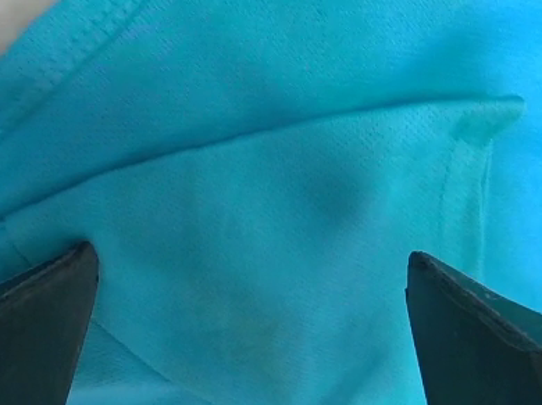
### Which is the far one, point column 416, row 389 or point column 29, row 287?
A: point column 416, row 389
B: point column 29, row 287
A

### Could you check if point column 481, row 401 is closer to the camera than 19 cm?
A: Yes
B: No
A

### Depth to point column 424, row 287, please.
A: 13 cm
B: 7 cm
A

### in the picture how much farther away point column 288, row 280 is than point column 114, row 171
3 cm

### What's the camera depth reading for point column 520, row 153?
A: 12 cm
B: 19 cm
B

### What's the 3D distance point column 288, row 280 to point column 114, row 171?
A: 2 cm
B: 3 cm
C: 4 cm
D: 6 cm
D

